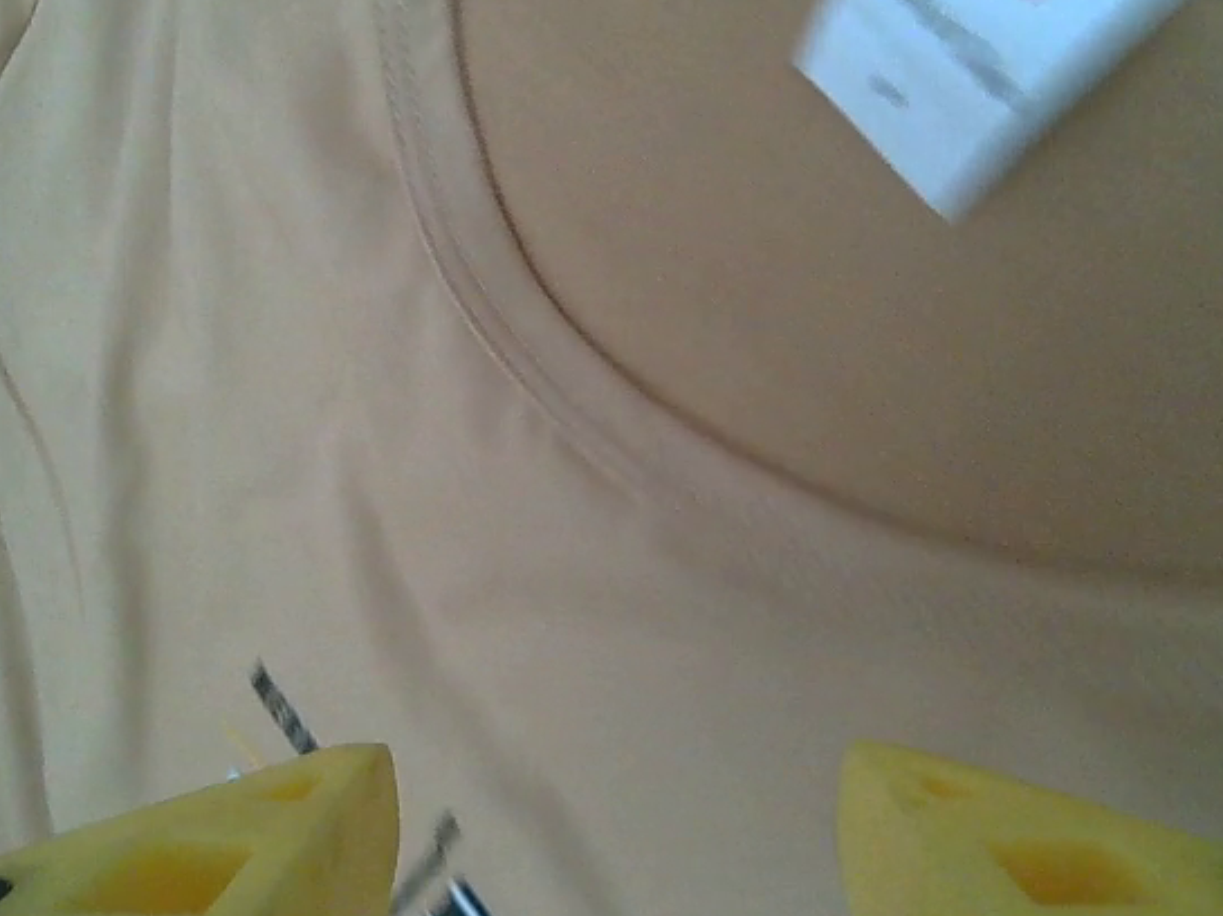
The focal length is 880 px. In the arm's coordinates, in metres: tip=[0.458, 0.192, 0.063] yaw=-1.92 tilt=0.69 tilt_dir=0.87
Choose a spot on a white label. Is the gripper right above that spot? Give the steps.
White label: pixel (959, 34)
Where the gripper would land: (788, 650)
Offset right in the picture ~ 0.018 m
Offset up in the picture ~ 0.079 m
Picture right, in the arm's axes = (cos(yaw), sin(yaw)) = (cos(-1.92), sin(-1.92)) = (-0.342, -0.940)
Picture up, in the arm's axes = (-sin(yaw), cos(yaw)) = (0.940, -0.342)
Move = offset right * picture right + offset up * picture up = 0.018 * (-0.342, -0.940) + 0.079 * (0.940, -0.342) = (0.068, -0.044) m
Target = tip + move = (0.458, 0.192) + (0.068, -0.044) = (0.526, 0.148) m
Length of the move = sqrt(0.068**2 + (-0.044)**2) = 0.081 m
Lined up (within 0.02 m)? 0.081 >= 0.02, so no
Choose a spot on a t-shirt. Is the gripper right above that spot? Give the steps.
T-shirt: pixel (281, 416)
Where the gripper would land: (788, 650)
Offset right in the picture ~ -0.114 m
Offset up in the picture ~ 0.021 m
Picture right, in the arm's axes = (cos(yaw), sin(yaw)) = (cos(-1.92), sin(-1.92)) = (-0.342, -0.940)
Picture up, in the arm's axes = (-sin(yaw), cos(yaw)) = (0.940, -0.342)
Move = offset right * picture right + offset up * picture up = -0.114 * (-0.342, -0.940) + 0.021 * (0.940, -0.342) = (0.059, 0.100) m
Target = tip + move = (0.458, 0.192) + (0.059, 0.100) = (0.517, 0.292) m
Length of the move = sqrt(0.059**2 + 0.100**2) = 0.116 m
Lined up (within 0.02 m)? 0.116 >= 0.02, so no
